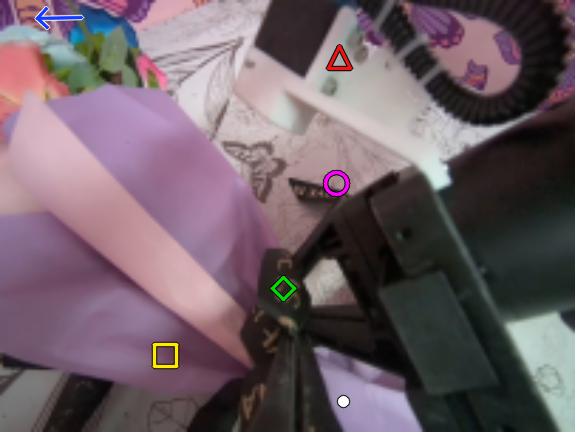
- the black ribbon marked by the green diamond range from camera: 10.4 cm
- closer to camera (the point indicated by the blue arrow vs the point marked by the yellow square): The point marked by the yellow square
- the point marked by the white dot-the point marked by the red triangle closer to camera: The point marked by the red triangle
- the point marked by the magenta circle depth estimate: 27.0 cm
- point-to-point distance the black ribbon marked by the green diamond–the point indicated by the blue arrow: 46.1 cm
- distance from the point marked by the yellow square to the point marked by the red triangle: 15.7 cm
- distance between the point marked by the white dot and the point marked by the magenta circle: 19.3 cm
